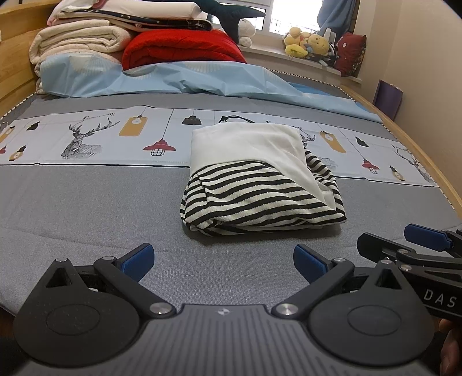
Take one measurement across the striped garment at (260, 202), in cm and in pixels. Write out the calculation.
Physical size ≈ 11.2 cm
Edges: (255, 161), (265, 231)
Apparent size = √((265 - 255)² + (231 - 161)²) = 71 px
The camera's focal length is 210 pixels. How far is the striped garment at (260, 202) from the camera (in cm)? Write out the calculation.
Depth = focal length · physical size / apparent size = 210 · 11.2 / 71 = 33.1 cm
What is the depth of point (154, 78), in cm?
78.6
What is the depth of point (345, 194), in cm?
44.1
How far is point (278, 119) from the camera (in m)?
0.69
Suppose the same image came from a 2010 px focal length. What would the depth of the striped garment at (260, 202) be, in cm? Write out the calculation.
Depth = focal length · physical size / apparent size = 2010 · 11.2 / 71 = 317.1 cm
